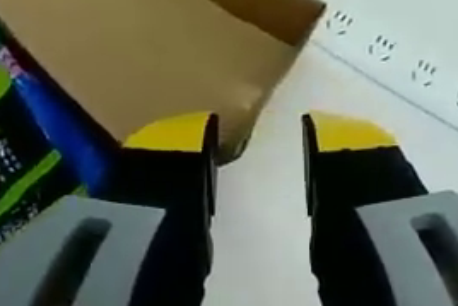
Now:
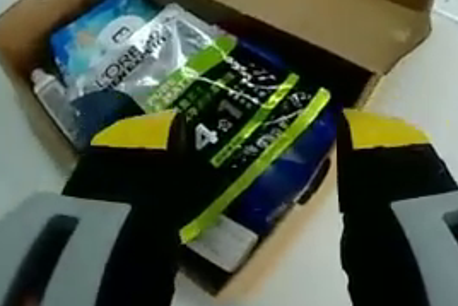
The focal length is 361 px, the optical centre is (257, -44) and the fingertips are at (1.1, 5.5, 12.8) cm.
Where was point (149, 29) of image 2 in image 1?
out of view
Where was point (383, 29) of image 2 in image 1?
[240, 68]
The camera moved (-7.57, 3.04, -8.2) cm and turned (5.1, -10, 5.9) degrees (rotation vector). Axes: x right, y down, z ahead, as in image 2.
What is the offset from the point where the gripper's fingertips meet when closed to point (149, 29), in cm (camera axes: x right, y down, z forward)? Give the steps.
In image 1: out of view, so can't triangulate
Depth ≈ 27.2 cm
Right of the camera ≈ -8.5 cm
Down from the camera ≈ 5.8 cm
Offset = (right, down, depth) - fingertips = (-8.5, 5.8, 27.2) - (1.1, 5.5, 12.8) = (-9.6, 0.3, 14.4) cm
If I closed now, would that point be between the fingertips? no
